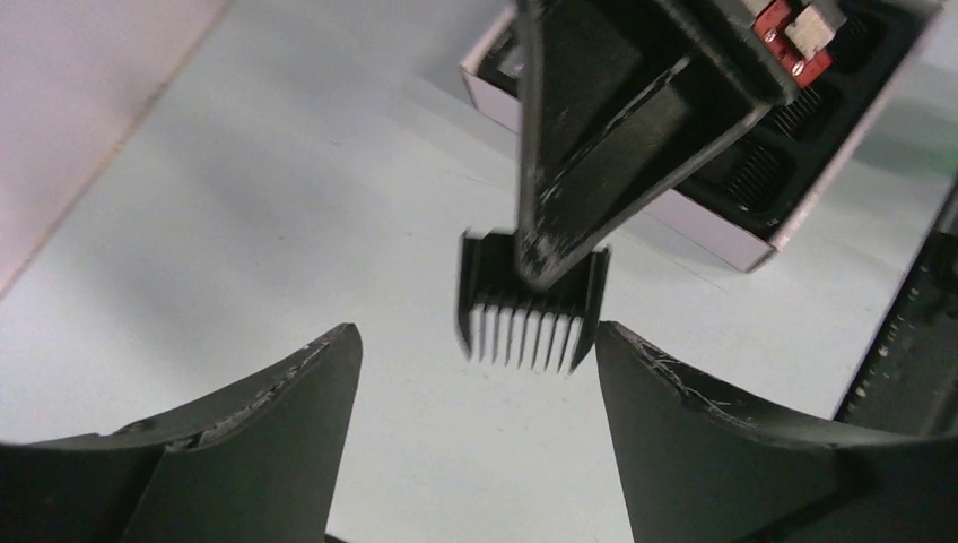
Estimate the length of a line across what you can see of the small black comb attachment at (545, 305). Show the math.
Actual size ≈ 4.7 cm
Edges: (459, 292), (599, 314)
Apparent size = √((599 - 459)² + (314 - 292)²) = 142 px
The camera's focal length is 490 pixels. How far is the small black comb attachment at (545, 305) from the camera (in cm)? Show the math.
Distance from the camera = focal length · actual size / apparent size = 490 · 4.7 / 142 = 16.2 cm
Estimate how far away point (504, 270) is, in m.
0.163
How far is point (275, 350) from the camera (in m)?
0.425
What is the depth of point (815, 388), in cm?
33.4
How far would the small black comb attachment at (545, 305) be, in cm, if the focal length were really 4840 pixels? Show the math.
Distance from the camera = focal length · actual size / apparent size = 4840 · 4.7 / 142 = 160.2 cm
